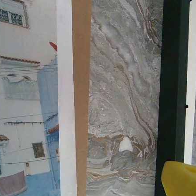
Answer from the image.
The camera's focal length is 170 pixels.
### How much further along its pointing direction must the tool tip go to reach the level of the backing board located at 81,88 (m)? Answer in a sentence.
To be level with the backing board located at 81,88, the gripper must still advance 0.096 m.

